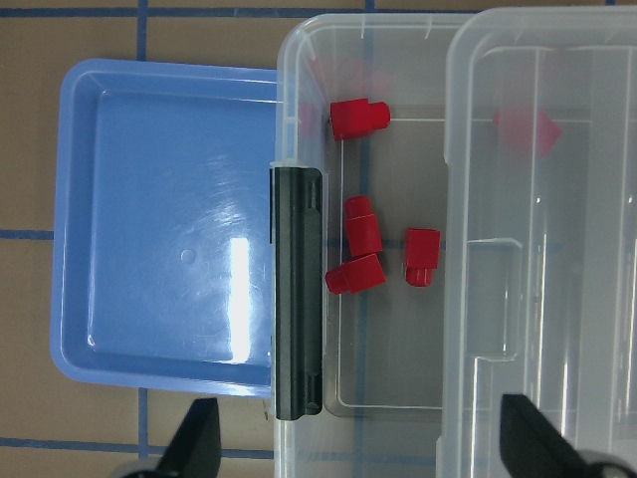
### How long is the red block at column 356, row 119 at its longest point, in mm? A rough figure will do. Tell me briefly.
Roughly 58 millimetres at its longest.

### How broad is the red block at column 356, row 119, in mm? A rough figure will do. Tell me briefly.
That'd be about 35 millimetres.

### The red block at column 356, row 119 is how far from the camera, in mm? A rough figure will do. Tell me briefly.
About 449 millimetres from the camera.

